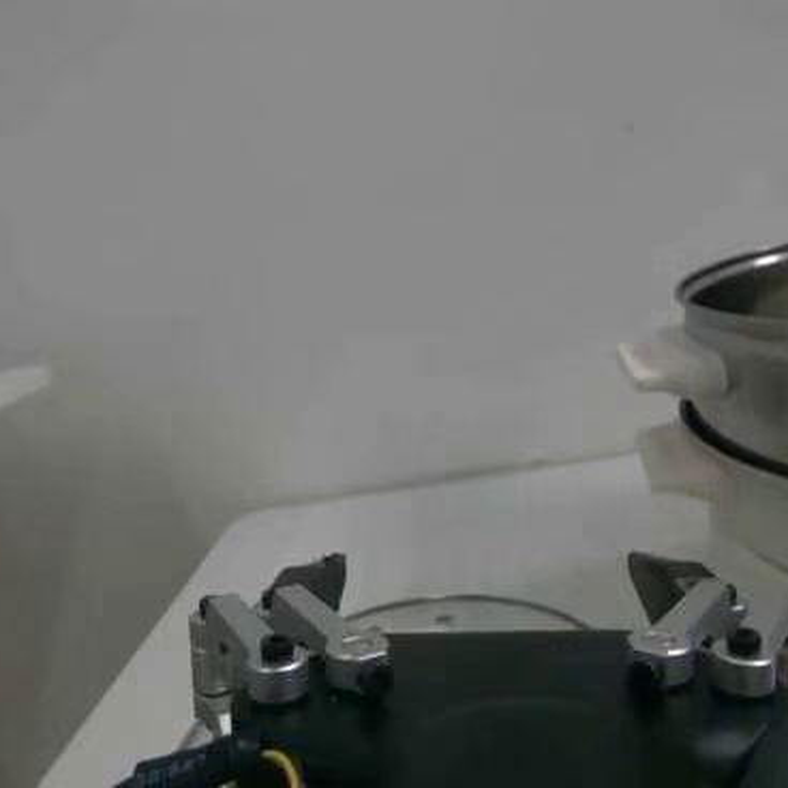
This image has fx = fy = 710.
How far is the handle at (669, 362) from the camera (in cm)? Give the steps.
True size: about 5.2 cm
Edges: (622, 362), (722, 362)
Size in pixels = 722 - 622 = 100 px
Distance = focal length * true size / size in pixels = 710 * 5.2 / 100 = 36.9 cm
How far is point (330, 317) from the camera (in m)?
0.72
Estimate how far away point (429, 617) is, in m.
0.52
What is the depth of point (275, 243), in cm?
70.4
